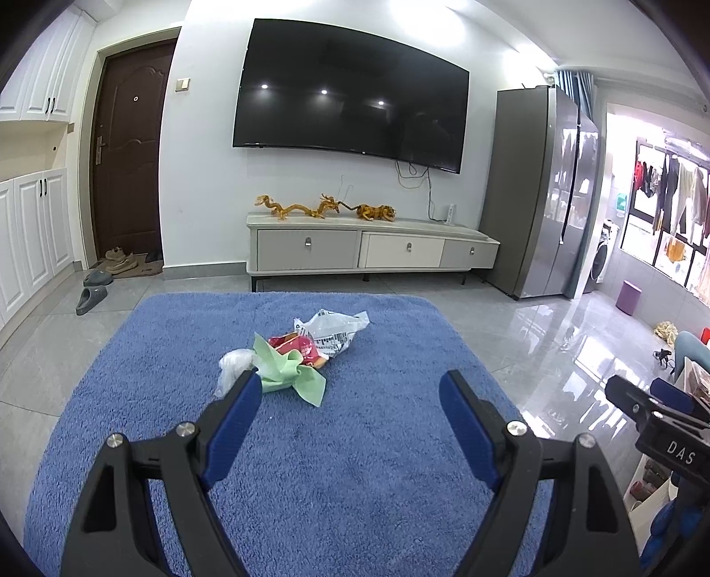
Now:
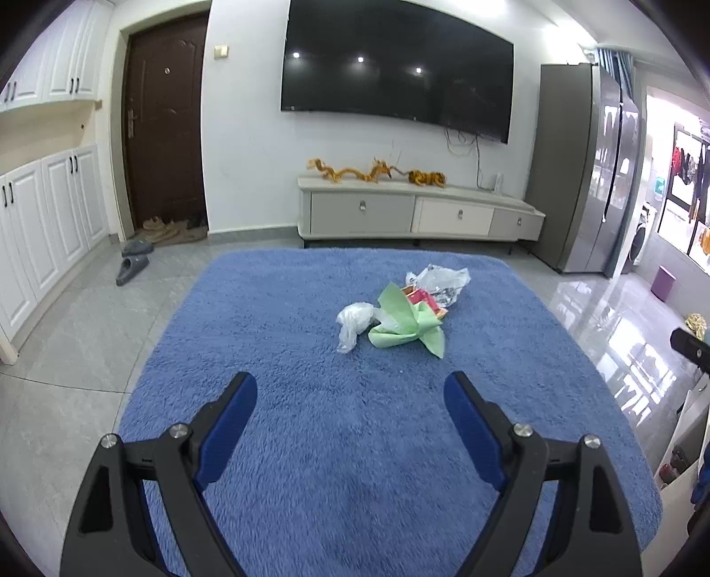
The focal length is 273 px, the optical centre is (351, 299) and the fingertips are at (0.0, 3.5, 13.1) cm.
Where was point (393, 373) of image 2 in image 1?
[263, 419]
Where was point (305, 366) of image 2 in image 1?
[187, 406]
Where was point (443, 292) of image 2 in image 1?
[335, 337]
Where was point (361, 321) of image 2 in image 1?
[238, 367]
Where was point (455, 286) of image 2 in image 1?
[348, 332]
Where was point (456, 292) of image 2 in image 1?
[348, 338]
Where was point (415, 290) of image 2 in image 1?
[295, 337]
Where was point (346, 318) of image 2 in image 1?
[225, 364]
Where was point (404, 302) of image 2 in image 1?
[268, 352]
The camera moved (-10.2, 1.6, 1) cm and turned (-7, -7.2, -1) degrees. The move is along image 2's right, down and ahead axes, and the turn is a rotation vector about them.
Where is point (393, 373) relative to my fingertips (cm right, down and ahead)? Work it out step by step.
Match in image 1: (263, 419)
Lens distortion: too large to triangulate
Depth ~ 26.9 cm
Right of the camera ~ 4.3 cm
Down from the camera ~ 7.5 cm
Offset = (right, down, depth) - fingertips = (4.3, 7.5, 26.9) - (0.0, 3.5, 13.1) = (4.3, 4.0, 13.8) cm
Between the fingers? no
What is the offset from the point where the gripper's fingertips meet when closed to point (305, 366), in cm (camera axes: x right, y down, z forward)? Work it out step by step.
Match in image 1: (187, 406)
Lens distortion: too large to triangulate
Depth ~ 26.9 cm
Right of the camera ~ -4.7 cm
Down from the camera ~ 6.9 cm
Offset = (right, down, depth) - fingertips = (-4.7, 6.9, 26.9) - (0.0, 3.5, 13.1) = (-4.7, 3.4, 13.8) cm
Between the fingers? no
